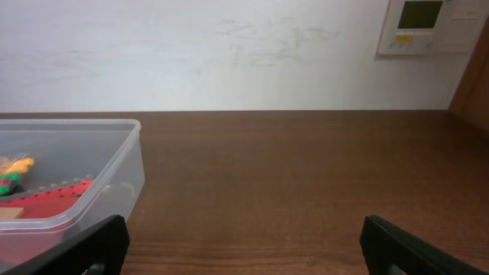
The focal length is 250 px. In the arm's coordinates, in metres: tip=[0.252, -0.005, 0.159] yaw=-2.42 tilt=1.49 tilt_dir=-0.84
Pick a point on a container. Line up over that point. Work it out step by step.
Container: pixel (77, 148)
Where the gripper would land: below the image
Error right in the image ≈ -0.246 m
Error up in the image ≈ 0.242 m
Image right, in the arm's axes = (cos(yaw), sin(yaw)) = (cos(-2.42), sin(-2.42)) = (-0.751, -0.661)
Image up, in the arm's axes = (-sin(yaw), cos(yaw)) = (0.661, -0.751)
Move = error right × image right + error up × image up = -0.246 × (-0.751, -0.661) + 0.242 × (0.661, -0.751) = (0.345, -0.019) m
New position = tip + move = (0.252, -0.005) + (0.345, -0.019) = (0.597, -0.024) m
Distance to move = √(0.345² + (-0.019)²) = 0.346 m
Lined up already (within 0.02 m)? 0.346 ≥ 0.02, so no
